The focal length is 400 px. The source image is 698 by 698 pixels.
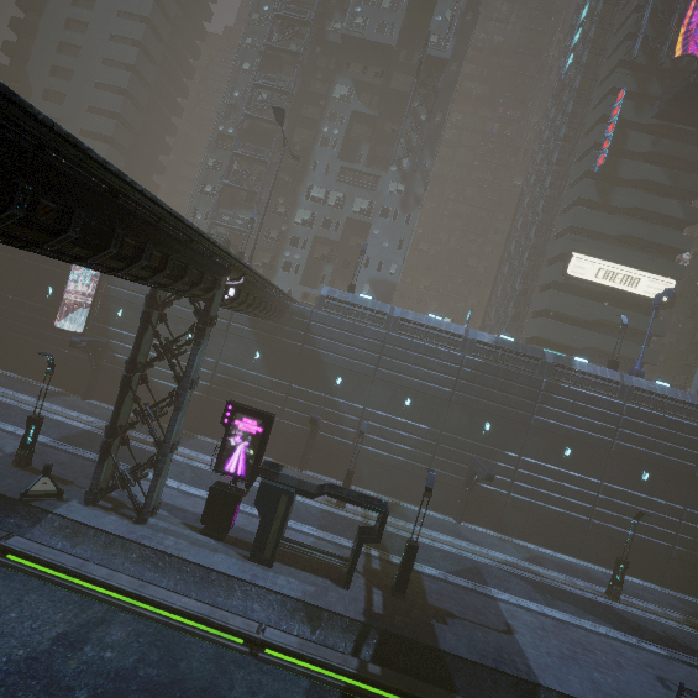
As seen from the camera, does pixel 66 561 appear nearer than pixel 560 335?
Yes

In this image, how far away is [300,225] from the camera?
44826mm

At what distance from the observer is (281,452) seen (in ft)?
101

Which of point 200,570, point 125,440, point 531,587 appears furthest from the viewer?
point 531,587

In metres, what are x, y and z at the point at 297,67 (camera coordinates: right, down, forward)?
(-5.89, -31.68, 43.24)

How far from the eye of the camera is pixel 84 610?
1341cm

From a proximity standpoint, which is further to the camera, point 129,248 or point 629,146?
point 629,146

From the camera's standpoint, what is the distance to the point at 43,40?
45.7 m

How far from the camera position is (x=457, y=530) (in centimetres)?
2808

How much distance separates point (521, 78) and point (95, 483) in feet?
277

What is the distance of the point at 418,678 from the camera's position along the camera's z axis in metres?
15.0

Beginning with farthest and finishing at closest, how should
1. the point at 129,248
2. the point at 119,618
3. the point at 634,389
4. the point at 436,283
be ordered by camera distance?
1. the point at 436,283
2. the point at 634,389
3. the point at 119,618
4. the point at 129,248

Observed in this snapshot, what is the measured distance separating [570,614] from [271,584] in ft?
53.3

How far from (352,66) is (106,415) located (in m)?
44.7

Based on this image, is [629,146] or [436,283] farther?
[436,283]

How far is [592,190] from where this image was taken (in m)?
41.1

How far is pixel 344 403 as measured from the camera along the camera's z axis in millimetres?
30332

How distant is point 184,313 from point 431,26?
130ft

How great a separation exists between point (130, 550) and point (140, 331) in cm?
897

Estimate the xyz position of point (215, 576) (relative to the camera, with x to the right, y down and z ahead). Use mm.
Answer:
(-5341, 9014, 15856)

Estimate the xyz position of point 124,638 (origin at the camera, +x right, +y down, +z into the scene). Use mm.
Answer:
(-7332, 9369, 12918)

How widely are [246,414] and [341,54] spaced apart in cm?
4568

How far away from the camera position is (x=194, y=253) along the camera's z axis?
13044 millimetres
